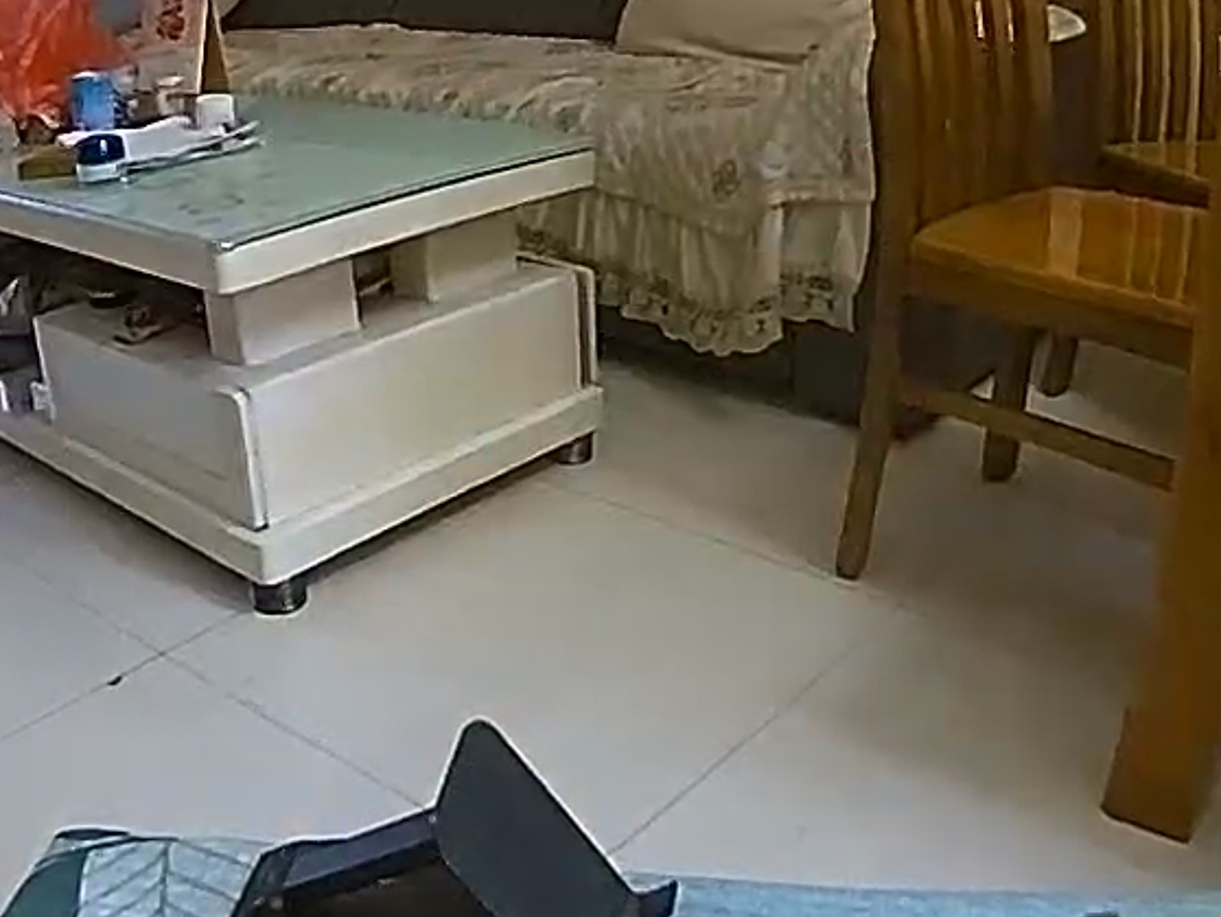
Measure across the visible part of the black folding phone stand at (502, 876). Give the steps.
Real size ≈ 14.0 cm
Endpoints: (274, 851), (674, 895)
Apparent size = √((674 − 274)² + (895 − 851)²) = 402 px
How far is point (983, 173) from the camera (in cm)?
147.1
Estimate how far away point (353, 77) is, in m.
2.489
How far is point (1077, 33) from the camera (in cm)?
181.3
